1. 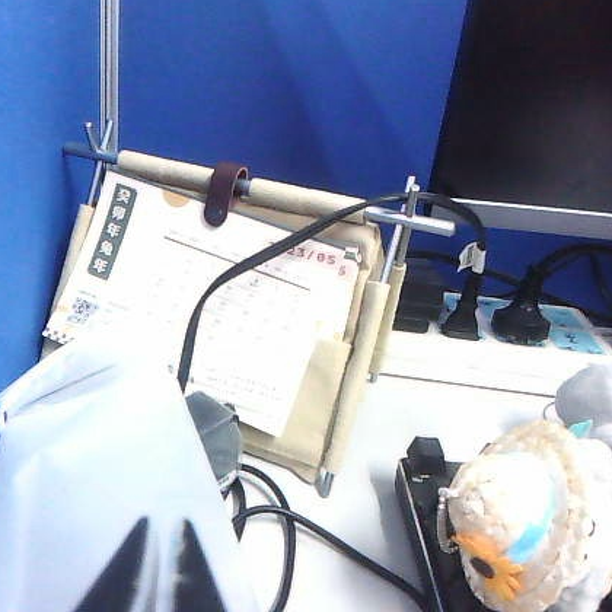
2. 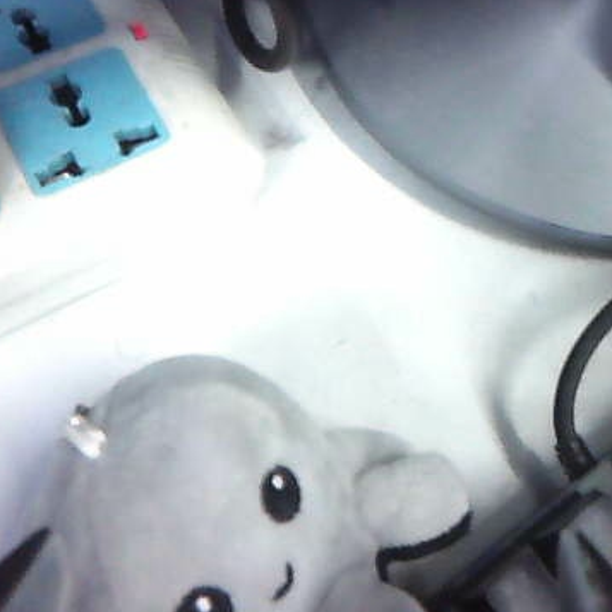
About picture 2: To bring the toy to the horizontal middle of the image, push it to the right.
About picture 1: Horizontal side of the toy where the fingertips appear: left
